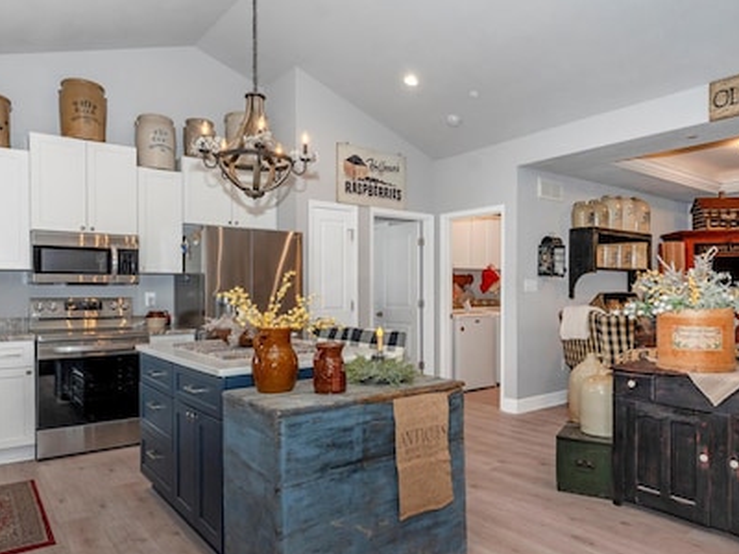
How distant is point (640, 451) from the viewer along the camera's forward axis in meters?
3.01

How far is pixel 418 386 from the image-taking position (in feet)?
7.31

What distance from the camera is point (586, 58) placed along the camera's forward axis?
4.10 meters

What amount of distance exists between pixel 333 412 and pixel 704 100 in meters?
3.73

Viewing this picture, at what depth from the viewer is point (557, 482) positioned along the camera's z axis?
135 inches

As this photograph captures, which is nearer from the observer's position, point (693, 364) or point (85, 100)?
point (693, 364)

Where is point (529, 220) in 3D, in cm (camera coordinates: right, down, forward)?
(164, -57, 567)

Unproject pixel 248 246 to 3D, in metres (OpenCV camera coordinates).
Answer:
(-1.05, -0.26, 4.97)

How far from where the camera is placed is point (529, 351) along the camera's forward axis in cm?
567

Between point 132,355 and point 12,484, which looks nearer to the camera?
point 12,484

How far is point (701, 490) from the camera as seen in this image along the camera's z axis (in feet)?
8.97

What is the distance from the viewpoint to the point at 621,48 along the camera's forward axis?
390cm

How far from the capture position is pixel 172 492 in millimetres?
2969

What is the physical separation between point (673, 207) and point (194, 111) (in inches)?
250

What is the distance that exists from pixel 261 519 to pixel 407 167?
191 inches

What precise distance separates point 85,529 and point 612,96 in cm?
469

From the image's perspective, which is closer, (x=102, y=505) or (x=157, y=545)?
(x=157, y=545)

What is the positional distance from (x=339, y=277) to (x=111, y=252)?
2.01 metres

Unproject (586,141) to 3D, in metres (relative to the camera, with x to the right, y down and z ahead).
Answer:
(1.91, -1.18, 4.86)

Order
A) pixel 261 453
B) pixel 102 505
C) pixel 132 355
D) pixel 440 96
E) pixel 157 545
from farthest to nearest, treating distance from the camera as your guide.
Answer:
pixel 440 96 → pixel 132 355 → pixel 102 505 → pixel 157 545 → pixel 261 453

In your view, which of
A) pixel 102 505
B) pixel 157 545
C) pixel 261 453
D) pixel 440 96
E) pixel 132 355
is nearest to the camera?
pixel 261 453

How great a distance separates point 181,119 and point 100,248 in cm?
162

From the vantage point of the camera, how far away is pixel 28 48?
4.70 metres
